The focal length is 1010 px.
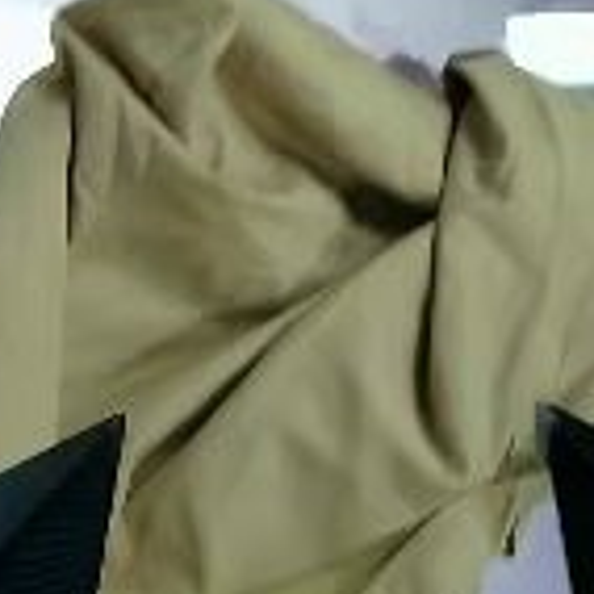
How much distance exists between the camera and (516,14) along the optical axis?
1.842 ft

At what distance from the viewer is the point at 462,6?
54.3 cm

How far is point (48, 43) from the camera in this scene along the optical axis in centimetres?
43.4

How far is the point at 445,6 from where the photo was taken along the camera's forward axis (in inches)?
21.19

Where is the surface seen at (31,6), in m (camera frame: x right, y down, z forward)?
(-0.114, -0.125, 0.434)

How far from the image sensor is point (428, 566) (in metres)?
0.446

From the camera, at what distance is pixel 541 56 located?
1.850 feet

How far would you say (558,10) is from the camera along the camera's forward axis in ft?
1.884

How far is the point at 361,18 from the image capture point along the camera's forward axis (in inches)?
20.54

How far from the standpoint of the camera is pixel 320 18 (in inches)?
19.88
